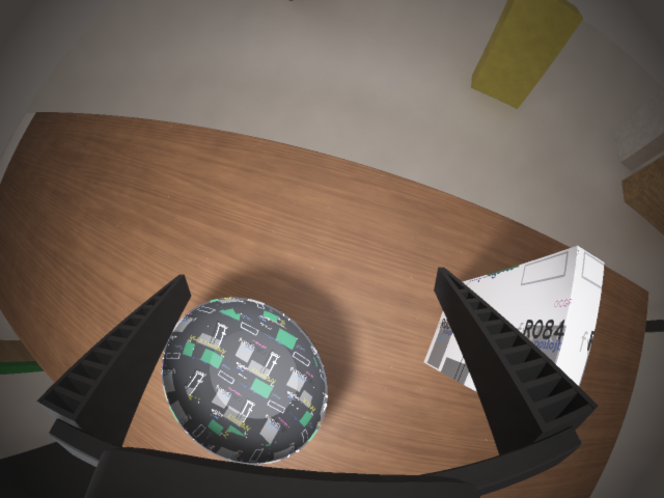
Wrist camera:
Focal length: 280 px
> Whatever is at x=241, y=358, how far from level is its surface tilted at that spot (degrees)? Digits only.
0
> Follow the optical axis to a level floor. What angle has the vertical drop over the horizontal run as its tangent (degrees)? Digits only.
77
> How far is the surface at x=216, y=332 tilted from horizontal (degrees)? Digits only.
38
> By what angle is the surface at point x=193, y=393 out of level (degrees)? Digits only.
48
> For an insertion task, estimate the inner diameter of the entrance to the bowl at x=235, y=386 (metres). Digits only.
0.186
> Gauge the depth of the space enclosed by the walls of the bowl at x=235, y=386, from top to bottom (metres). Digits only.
0.056
